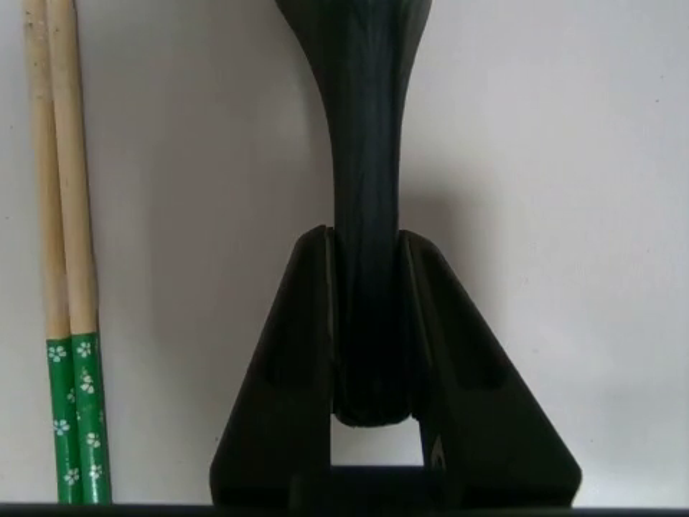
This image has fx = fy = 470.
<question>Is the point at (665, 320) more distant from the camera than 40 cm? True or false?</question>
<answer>False.</answer>
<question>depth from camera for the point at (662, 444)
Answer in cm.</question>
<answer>16.1 cm.</answer>
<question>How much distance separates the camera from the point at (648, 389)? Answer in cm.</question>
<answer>15.8 cm.</answer>
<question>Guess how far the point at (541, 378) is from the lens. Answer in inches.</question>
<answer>6.1 in.</answer>
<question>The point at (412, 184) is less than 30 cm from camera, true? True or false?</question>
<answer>True.</answer>
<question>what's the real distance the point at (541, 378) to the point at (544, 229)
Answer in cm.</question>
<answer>4.9 cm.</answer>
